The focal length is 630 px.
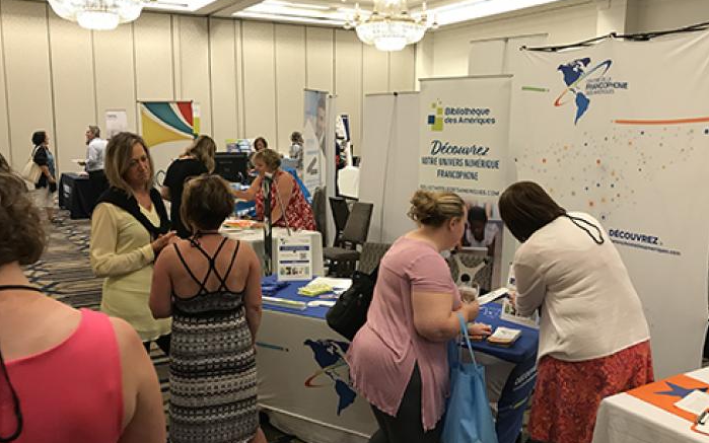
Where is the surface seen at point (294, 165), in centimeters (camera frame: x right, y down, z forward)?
(-96, -90, 1012)

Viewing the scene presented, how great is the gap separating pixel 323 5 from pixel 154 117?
19.7 ft

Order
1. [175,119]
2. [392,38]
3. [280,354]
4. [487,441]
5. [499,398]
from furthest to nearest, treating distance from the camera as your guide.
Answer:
1. [392,38]
2. [175,119]
3. [280,354]
4. [499,398]
5. [487,441]

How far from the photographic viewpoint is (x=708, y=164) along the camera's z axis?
3.22m

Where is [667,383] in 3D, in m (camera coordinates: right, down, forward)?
(1.06, 0.55, 2.12)

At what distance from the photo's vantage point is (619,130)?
3.63 meters

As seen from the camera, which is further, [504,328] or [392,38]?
[392,38]

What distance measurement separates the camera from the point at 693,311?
10.9 ft

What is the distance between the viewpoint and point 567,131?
3927mm

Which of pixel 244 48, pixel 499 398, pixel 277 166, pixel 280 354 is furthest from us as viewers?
pixel 244 48

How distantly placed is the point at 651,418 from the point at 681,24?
339 inches

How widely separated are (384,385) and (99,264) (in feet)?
4.68

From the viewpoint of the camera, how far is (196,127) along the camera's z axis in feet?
28.4

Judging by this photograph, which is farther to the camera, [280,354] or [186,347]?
[280,354]

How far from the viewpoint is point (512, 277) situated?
3.01 meters

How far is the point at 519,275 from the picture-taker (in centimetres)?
240

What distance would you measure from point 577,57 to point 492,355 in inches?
85.1

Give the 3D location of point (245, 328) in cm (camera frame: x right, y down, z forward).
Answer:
(-42, 41, 241)

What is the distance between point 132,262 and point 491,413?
1679 mm

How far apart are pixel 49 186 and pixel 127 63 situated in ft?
10.4

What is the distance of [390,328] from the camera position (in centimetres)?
222

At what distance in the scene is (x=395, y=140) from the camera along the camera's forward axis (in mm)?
6208
